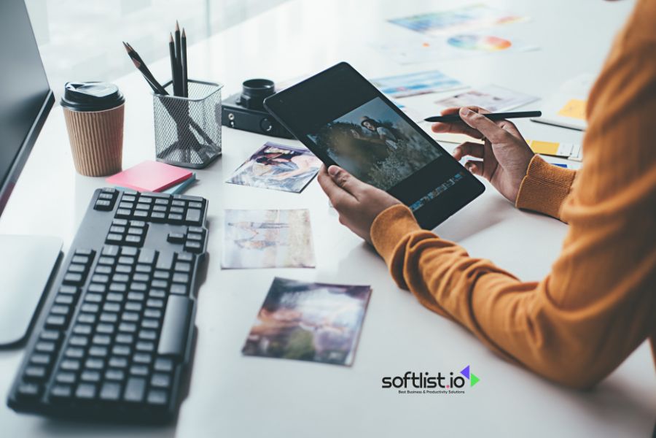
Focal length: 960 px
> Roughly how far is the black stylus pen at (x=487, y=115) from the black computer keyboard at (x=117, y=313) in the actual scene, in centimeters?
Around 58.2 cm.
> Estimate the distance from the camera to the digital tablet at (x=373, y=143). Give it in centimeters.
About 116.9 cm from the camera.
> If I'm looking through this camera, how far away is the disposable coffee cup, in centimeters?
119.4 cm or so.
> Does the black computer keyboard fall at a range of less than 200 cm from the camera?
yes
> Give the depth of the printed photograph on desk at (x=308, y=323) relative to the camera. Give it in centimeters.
About 98.8 cm.
